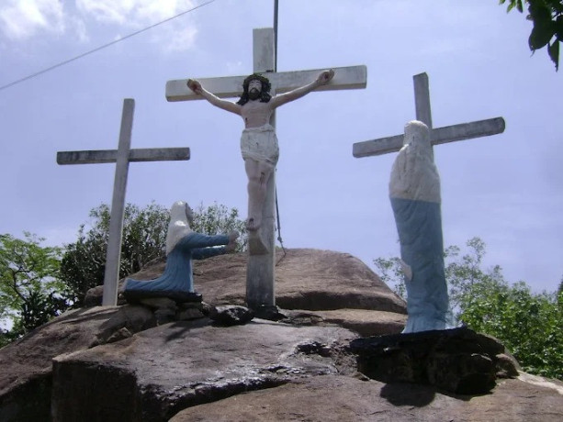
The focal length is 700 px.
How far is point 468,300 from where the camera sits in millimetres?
14469

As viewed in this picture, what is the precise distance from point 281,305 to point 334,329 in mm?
1841

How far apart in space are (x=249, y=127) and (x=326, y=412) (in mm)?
4617

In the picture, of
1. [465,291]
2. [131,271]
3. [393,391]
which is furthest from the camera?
[465,291]

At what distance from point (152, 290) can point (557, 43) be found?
5456 mm

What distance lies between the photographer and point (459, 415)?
4.39 metres

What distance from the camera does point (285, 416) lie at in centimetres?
456

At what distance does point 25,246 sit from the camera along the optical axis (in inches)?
904

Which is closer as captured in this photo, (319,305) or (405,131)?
(405,131)

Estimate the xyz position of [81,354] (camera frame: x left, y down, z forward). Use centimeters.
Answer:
(186, 133, 645)

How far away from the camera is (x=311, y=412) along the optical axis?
455 centimetres

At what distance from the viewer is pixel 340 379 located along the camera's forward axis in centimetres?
522

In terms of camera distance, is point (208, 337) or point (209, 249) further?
point (209, 249)

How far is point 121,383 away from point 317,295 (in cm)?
336

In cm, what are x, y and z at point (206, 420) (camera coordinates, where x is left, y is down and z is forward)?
(51, 141, 468)

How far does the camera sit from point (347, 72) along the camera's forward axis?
29.1ft

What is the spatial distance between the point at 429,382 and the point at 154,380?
210 cm

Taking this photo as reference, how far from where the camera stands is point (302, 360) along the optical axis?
19.3ft

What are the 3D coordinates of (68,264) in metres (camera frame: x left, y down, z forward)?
(5.57, 1.41, 18.20)

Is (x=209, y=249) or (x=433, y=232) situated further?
(x=209, y=249)

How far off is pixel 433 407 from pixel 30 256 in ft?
67.1

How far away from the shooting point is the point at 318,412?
4.54 meters

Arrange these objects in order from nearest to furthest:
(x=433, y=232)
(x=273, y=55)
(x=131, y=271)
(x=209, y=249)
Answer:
(x=433, y=232) → (x=209, y=249) → (x=273, y=55) → (x=131, y=271)
